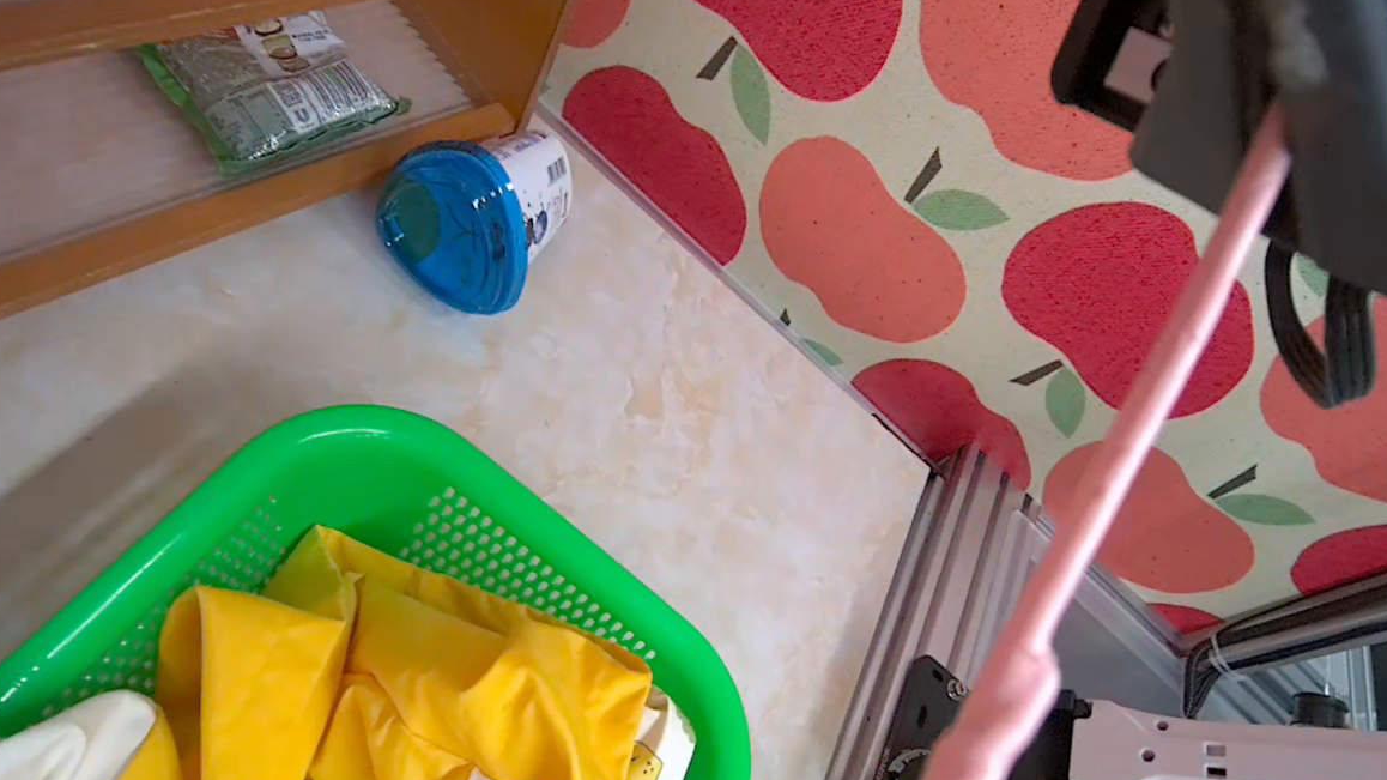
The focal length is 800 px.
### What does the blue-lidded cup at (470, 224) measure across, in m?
0.116 metres

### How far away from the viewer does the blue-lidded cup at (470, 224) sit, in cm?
47.9 centimetres

